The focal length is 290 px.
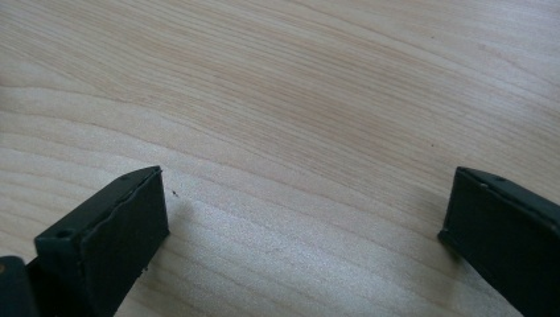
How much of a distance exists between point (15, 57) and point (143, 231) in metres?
0.123

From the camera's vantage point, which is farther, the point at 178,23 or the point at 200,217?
the point at 178,23

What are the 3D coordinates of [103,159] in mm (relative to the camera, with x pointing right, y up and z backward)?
(-66, 0, -108)

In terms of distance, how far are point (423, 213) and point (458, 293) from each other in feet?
0.085

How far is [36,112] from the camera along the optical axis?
4.62 inches

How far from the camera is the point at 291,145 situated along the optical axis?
111mm

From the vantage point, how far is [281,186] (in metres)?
0.103

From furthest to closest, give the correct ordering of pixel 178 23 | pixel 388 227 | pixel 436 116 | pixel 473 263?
pixel 178 23 → pixel 436 116 → pixel 388 227 → pixel 473 263

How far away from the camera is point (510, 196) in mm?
65

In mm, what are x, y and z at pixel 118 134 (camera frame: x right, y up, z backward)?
(-64, 10, -113)

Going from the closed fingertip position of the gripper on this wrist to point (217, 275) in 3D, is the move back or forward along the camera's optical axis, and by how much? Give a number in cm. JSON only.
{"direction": "back", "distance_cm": 2.2}

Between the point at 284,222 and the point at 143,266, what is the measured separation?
0.146 ft

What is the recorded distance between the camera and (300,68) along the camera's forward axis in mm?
128

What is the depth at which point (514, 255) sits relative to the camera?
0.064 meters

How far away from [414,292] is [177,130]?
0.101m

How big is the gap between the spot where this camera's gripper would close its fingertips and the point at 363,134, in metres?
0.029

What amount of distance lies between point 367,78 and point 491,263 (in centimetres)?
8.4

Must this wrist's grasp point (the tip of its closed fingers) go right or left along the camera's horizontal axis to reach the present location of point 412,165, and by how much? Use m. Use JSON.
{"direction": "right", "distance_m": 0.041}

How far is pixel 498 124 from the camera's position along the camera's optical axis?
4.55 inches

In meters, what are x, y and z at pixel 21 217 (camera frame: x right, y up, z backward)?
(-0.089, -0.020, -0.098)

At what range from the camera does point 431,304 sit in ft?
0.285

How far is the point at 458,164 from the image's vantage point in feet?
0.353

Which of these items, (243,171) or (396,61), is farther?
(396,61)

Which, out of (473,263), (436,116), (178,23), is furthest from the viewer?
(178,23)

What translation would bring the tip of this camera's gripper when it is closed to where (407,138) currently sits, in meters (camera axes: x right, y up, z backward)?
(0.041, 0.014, 0.000)

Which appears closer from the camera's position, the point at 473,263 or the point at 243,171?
the point at 473,263
